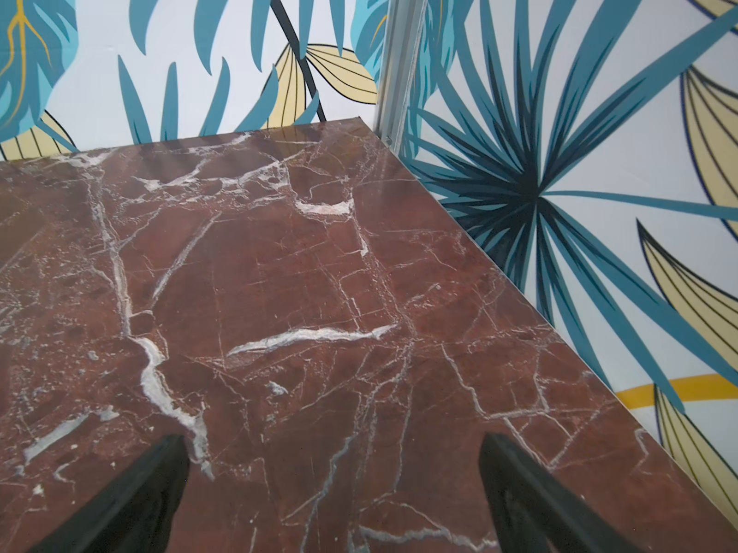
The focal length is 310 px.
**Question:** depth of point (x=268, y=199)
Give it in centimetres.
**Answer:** 33.7 centimetres

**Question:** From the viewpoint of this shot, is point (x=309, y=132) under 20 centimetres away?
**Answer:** no

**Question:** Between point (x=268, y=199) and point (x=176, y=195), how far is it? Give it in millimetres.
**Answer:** 101 millimetres

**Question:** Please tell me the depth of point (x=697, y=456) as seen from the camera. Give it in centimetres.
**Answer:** 26.5 centimetres

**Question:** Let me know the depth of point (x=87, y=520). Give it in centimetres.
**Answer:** 5.7 centimetres

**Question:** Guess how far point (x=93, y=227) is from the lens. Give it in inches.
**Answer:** 10.8 inches

